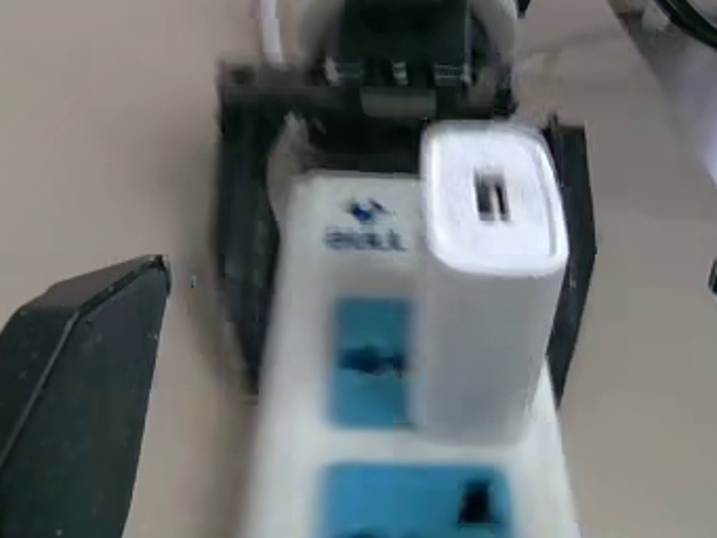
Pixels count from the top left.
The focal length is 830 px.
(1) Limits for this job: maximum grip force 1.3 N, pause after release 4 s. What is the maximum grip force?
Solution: 1.3 N
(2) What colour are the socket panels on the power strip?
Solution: The socket panels are blue.
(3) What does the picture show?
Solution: A white USB charger is plugged into a white power strip with blue sockets, with black gripper parts around it.
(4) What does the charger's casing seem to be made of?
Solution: Smooth, hard plastic.
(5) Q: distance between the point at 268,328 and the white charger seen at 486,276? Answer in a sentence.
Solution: In the real scene, the point at 268,328 and the white charger seen at 486,276 are separated by 3.1 inches, point to point.
